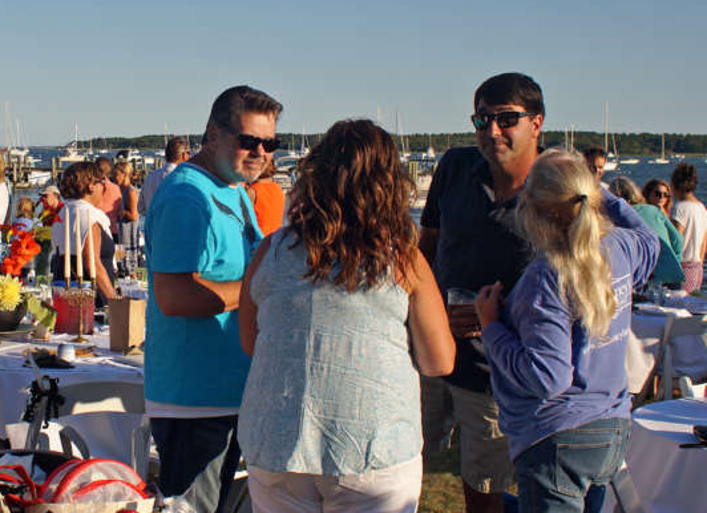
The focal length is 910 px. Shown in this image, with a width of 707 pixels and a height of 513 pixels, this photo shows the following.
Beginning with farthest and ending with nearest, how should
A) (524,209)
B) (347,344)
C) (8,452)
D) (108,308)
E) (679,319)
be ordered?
(679,319) > (108,308) > (8,452) > (524,209) > (347,344)

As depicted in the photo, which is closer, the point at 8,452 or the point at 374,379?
the point at 374,379

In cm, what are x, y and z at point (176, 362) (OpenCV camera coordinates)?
(-52, 31, 265)

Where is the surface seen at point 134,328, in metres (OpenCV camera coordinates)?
(-1.04, 0.34, 4.29)

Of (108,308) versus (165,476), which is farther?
(108,308)

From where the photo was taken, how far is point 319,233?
2025mm

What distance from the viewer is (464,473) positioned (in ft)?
9.68

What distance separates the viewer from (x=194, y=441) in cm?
268

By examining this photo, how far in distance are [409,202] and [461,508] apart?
123 inches

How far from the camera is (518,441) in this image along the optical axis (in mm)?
2507

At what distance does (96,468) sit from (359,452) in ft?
2.95

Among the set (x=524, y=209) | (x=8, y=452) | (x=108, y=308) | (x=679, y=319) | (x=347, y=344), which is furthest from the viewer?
(x=679, y=319)

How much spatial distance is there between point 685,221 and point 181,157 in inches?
178

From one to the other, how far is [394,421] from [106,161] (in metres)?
7.10

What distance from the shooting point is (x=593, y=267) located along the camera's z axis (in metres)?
2.40

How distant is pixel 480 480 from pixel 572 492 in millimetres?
476

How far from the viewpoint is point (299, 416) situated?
2.04 metres

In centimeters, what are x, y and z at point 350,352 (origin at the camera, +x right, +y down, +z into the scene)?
(-1, 22, 205)

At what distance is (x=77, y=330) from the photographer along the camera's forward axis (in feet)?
15.3

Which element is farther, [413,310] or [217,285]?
[217,285]

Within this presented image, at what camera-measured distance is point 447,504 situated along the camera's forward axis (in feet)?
16.2

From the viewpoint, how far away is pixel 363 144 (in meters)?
2.09

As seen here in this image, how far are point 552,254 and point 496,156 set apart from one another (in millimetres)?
654
